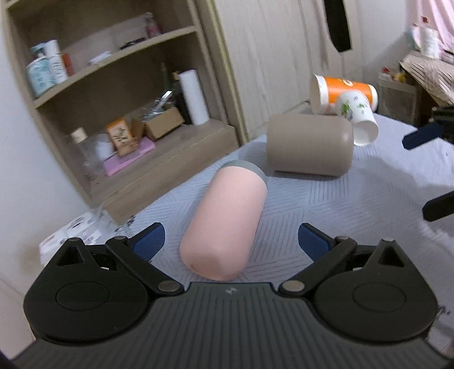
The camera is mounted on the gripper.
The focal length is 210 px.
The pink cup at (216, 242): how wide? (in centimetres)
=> 5.8 cm
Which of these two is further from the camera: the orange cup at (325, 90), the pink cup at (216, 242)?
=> The orange cup
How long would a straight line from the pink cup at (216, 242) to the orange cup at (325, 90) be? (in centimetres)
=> 33.2 cm
